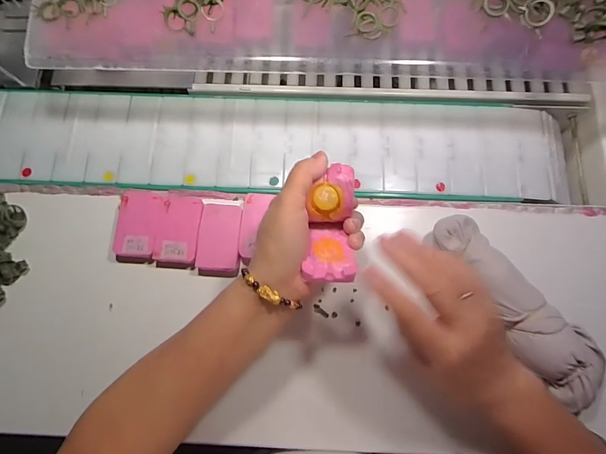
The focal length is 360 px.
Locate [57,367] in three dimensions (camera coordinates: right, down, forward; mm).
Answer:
(-282, 162, 409)

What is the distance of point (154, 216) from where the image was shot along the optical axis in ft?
1.27

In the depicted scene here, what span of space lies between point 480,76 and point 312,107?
215 mm

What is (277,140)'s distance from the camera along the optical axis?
1.370ft

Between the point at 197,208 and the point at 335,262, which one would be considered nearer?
the point at 335,262

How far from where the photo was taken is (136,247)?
37.8 cm

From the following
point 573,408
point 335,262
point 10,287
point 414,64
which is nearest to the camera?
point 335,262

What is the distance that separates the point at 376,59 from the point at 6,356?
1.812 ft

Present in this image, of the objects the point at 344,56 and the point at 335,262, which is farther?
the point at 344,56

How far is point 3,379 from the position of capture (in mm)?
389

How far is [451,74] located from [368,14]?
0.540ft

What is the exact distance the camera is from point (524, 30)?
33.7 cm

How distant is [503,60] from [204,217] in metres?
0.40

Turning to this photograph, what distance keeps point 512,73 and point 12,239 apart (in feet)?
2.02

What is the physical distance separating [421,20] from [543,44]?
14.2cm

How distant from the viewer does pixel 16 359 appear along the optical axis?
15.56 inches

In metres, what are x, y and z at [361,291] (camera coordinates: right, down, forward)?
(0.062, 0.069, 0.380)

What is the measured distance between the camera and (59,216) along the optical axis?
408 mm

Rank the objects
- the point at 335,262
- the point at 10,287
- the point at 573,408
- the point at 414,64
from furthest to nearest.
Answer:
the point at 414,64, the point at 10,287, the point at 573,408, the point at 335,262

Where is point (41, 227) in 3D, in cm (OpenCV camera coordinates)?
(-29.9, 0.1, 40.6)

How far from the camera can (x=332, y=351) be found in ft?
1.22

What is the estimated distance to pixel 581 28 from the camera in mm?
331

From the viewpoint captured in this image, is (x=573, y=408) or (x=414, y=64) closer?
(x=573, y=408)
